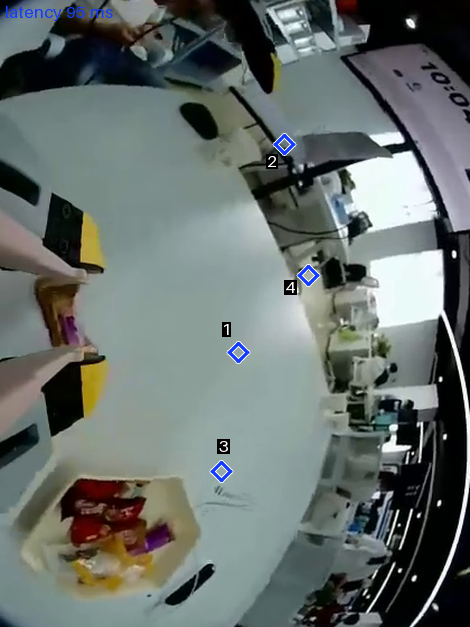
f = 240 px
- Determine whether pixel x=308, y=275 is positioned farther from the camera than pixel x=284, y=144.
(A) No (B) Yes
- B
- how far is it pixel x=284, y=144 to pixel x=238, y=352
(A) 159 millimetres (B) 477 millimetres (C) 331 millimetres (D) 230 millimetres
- B
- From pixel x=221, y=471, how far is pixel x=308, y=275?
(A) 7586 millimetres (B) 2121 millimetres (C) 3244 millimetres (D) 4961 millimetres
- C
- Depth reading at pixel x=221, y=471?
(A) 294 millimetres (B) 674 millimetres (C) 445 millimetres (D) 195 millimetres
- A
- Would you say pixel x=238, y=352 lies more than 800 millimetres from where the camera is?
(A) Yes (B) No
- B
